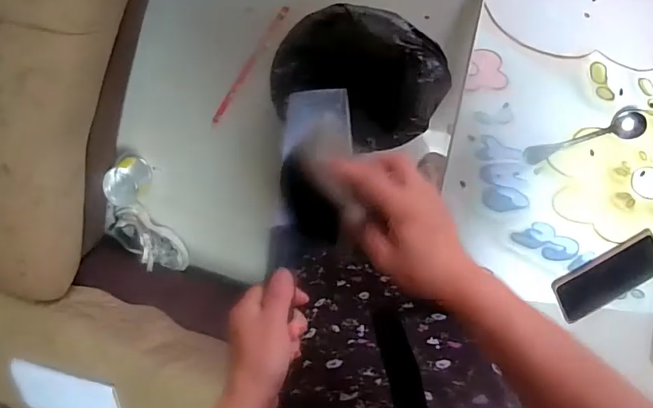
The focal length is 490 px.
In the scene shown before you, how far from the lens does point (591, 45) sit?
1.630ft

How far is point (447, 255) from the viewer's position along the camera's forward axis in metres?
0.354

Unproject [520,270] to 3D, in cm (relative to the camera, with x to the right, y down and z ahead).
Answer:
(25.3, 8.7, 60.2)

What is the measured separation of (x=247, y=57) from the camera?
40.96 inches

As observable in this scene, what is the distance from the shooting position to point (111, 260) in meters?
1.234

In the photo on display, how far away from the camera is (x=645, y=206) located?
56.2 centimetres

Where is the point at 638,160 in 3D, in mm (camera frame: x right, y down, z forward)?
(399, -62, 538)

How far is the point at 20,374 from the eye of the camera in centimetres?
88.0

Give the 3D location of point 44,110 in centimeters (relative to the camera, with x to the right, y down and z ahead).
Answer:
(-48.1, -16.0, 71.8)

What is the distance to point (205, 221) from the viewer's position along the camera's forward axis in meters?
1.199

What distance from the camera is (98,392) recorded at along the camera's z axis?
35.00 inches

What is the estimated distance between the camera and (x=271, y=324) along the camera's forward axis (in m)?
0.372
